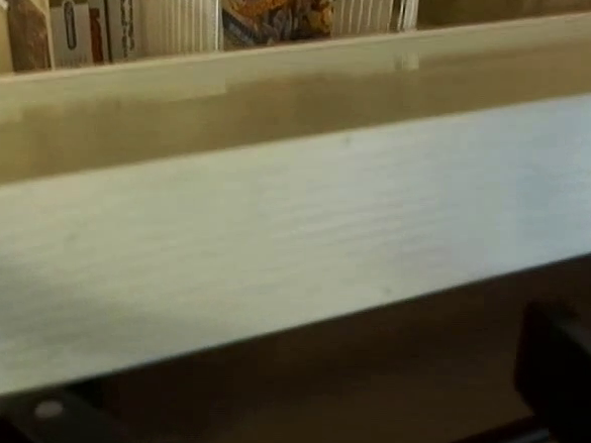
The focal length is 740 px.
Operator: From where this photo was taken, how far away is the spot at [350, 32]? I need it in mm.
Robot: Roughly 1208 mm from the viewpoint.
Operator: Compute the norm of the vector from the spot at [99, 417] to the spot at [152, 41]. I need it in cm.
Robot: Approximately 105.8 cm.
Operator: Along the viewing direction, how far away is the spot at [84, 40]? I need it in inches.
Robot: 41.7 in.
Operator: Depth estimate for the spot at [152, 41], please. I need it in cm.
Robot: Its depth is about 110.8 cm.
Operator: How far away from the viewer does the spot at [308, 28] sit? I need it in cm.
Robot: I'd estimate 124.2 cm.
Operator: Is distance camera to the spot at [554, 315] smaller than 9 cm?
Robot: no
